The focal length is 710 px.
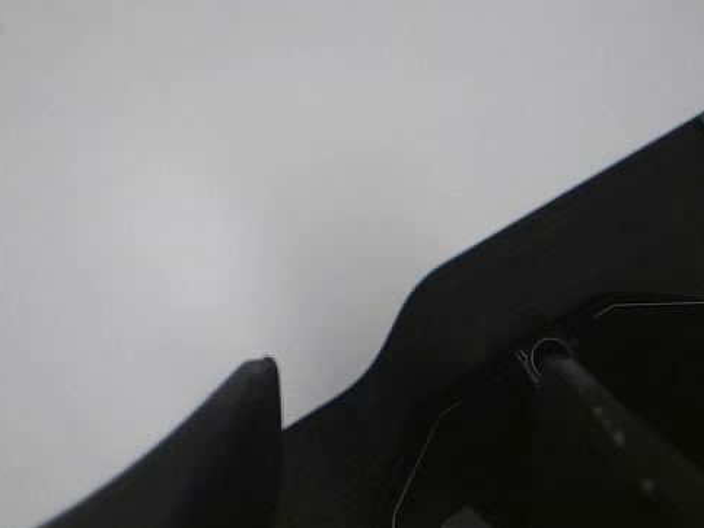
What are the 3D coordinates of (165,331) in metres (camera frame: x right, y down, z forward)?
(-0.075, 0.027, 0.297)

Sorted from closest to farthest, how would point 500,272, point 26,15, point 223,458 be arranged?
point 223,458 < point 26,15 < point 500,272

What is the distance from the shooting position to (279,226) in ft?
1.002

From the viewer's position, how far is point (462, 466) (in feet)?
2.825

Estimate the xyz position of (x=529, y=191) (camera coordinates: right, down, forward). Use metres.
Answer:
(0.078, -0.032, 0.311)

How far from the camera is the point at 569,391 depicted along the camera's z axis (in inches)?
4.08

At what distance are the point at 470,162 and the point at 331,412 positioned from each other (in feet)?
2.242

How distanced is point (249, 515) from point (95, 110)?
25.0cm

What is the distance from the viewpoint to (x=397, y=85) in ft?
1.042

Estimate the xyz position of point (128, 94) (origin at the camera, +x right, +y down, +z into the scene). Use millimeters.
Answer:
(-96, -74, 314)

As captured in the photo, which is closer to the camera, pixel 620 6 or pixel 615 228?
pixel 620 6

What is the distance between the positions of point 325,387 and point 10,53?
19.7cm

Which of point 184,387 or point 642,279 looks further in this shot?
point 642,279

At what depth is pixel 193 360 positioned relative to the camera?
295 mm

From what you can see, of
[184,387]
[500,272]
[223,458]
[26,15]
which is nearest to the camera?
[223,458]

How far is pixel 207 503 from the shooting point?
0.276 ft

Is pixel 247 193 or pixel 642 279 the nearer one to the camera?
pixel 247 193

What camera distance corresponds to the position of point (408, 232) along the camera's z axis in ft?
1.005

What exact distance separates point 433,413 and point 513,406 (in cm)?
11.0

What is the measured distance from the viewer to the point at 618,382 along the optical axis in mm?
748

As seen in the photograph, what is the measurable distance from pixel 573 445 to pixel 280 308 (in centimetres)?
21.0

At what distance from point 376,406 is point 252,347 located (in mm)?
673

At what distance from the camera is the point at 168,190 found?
30.7cm
